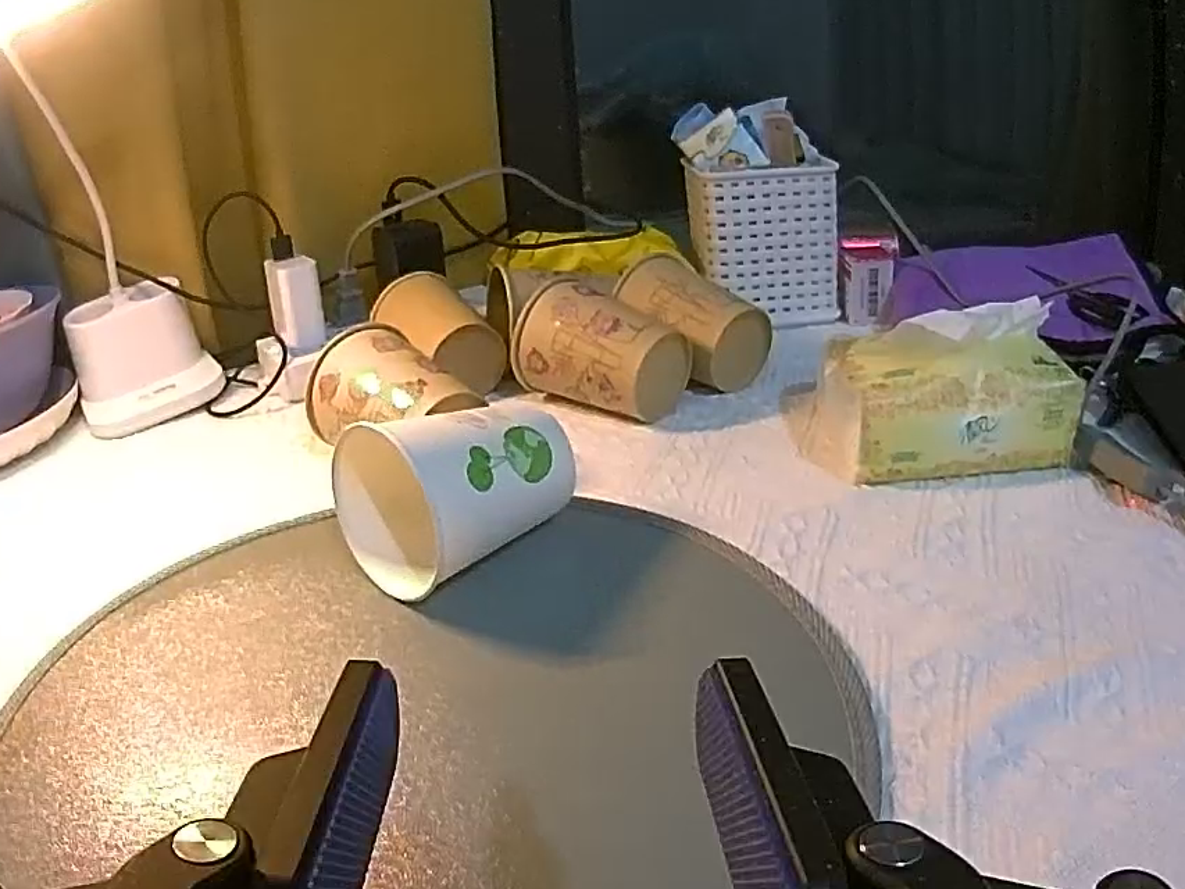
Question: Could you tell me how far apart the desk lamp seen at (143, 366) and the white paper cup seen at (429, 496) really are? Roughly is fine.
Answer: 342 mm

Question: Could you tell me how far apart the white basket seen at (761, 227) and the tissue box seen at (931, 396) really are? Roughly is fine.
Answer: 232 mm

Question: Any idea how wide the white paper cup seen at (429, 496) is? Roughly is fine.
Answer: 59 mm

